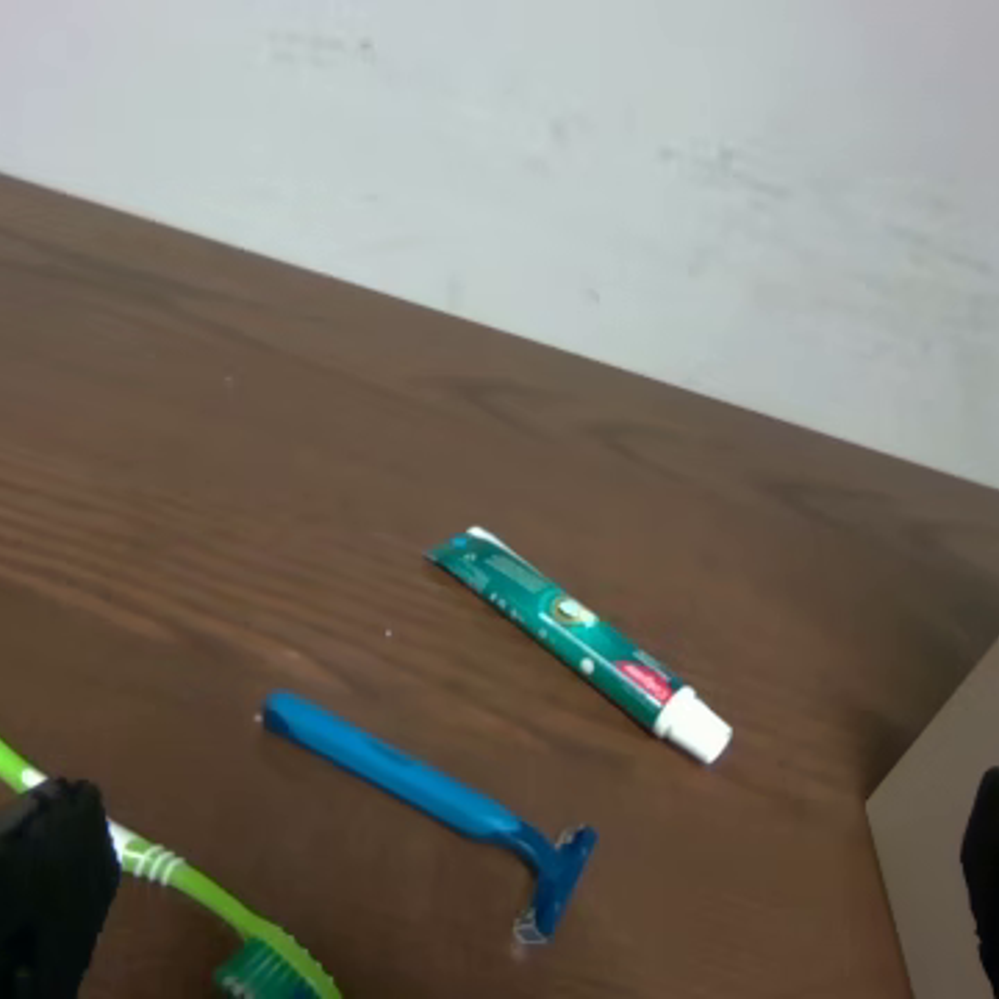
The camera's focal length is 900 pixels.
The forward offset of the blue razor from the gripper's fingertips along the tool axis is 6.3 inches.
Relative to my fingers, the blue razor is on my left.
